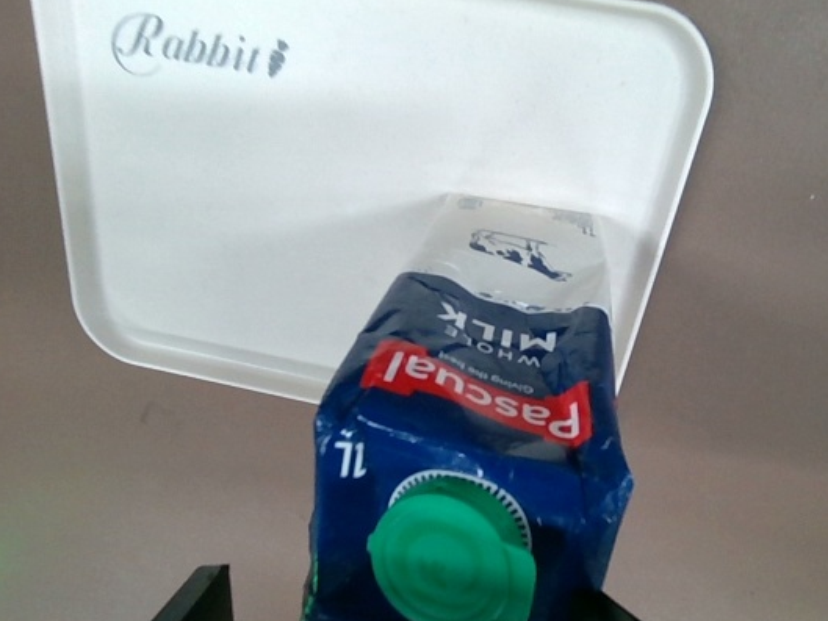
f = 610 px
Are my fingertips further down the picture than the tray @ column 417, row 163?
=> Yes.
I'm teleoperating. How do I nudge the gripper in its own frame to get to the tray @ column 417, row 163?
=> In the end effector's own frame, reaching the tray @ column 417, row 163 takes a move of 0.4 cm to the left, 13.5 cm up and 14.5 cm forward.
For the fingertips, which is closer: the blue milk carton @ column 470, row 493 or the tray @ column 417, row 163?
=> Considering the blue milk carton @ column 470, row 493 and the tray @ column 417, row 163, the one nearest the gripper tips turns out to be the blue milk carton.
